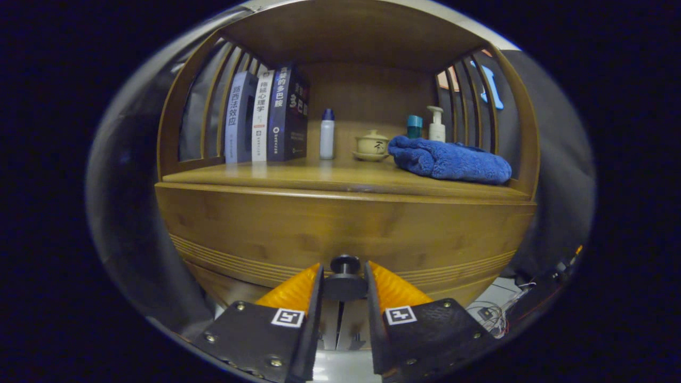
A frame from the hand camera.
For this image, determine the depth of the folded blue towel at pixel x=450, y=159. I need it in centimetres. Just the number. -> 17
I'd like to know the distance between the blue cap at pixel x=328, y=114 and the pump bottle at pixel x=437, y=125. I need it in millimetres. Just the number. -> 270
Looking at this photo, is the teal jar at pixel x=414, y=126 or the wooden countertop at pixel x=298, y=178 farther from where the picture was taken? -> teal jar
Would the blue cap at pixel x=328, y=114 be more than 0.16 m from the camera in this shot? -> yep
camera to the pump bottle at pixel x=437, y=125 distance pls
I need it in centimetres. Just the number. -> 36
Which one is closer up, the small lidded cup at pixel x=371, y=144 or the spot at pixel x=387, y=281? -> spot at pixel x=387, y=281
